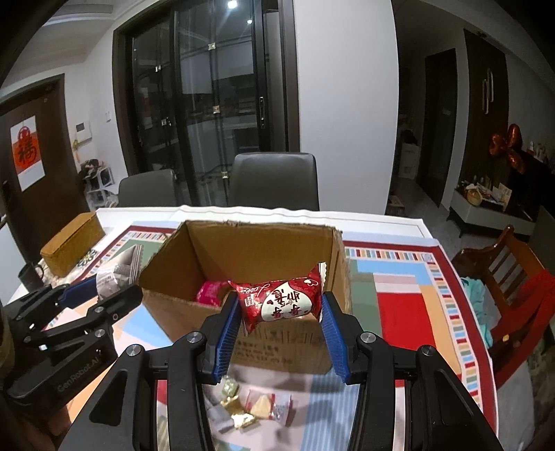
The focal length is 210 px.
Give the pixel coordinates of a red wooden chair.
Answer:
(510, 278)

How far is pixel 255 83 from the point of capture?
110.6 centimetres

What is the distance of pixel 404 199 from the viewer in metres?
2.331

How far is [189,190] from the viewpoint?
1656 mm

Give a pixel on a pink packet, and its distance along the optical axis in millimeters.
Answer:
(210, 293), 328 millimeters

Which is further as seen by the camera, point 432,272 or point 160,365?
point 432,272

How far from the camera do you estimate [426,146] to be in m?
2.416

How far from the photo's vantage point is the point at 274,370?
25.4 cm

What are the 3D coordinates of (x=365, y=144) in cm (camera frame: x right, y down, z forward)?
(50.9, -56.5, 112.1)

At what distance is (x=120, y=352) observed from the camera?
10.09 inches

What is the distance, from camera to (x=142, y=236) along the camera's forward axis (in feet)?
1.854

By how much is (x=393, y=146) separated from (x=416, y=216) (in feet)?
4.068

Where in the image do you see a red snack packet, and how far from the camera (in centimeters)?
(281, 300), 10.6 centimeters

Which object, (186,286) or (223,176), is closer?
(186,286)

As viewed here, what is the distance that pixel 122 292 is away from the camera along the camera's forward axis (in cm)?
11.9

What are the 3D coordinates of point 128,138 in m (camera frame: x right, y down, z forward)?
(-1.361, -0.901, 1.398)

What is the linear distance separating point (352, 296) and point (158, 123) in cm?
189.4

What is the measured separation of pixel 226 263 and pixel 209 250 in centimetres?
3.5

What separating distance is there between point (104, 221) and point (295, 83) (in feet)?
3.991

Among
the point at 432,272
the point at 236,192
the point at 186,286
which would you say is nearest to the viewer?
the point at 186,286
